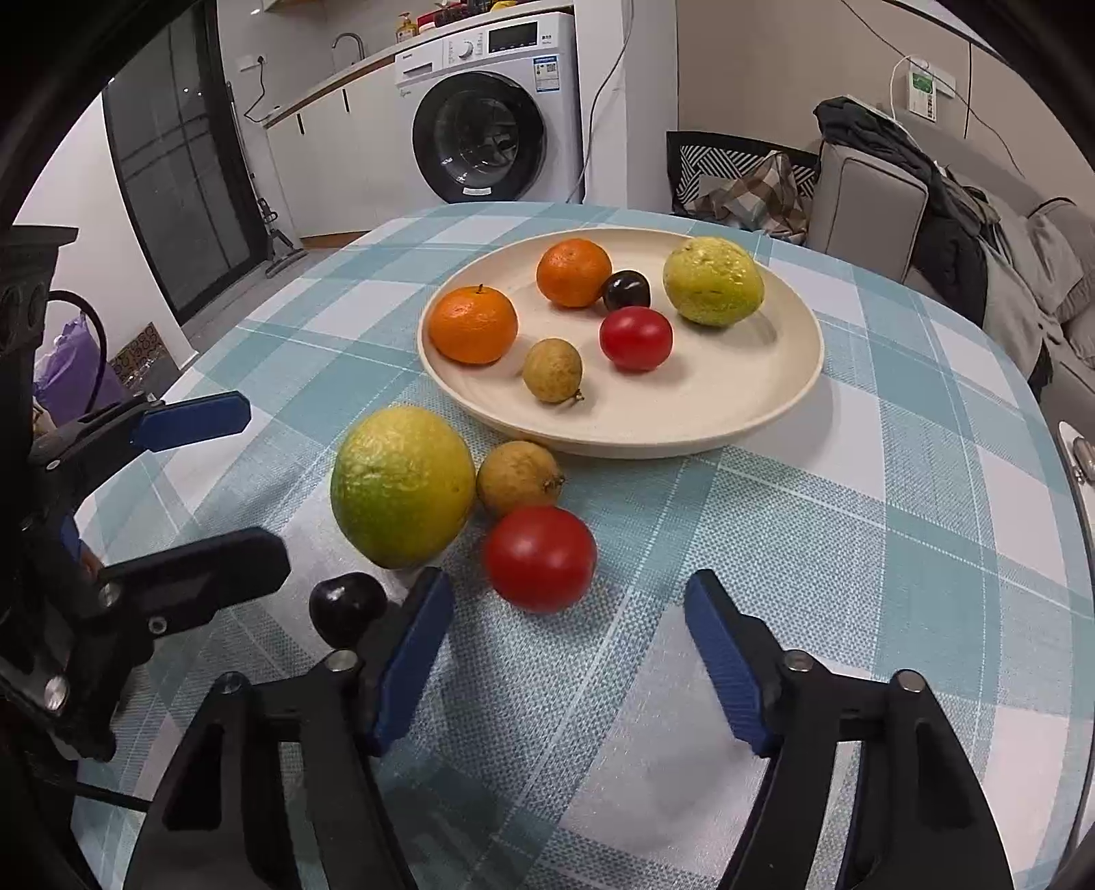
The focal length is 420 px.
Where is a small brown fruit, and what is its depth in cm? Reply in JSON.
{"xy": [519, 478], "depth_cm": 13.6}
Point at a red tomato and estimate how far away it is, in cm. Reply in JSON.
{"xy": [541, 558], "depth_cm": 11.3}
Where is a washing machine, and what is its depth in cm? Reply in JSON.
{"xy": [480, 137], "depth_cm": 106.6}
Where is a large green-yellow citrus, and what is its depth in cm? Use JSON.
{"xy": [402, 487], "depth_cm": 11.5}
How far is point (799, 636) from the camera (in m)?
0.12
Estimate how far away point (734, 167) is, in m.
1.15
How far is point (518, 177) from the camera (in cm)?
103.5
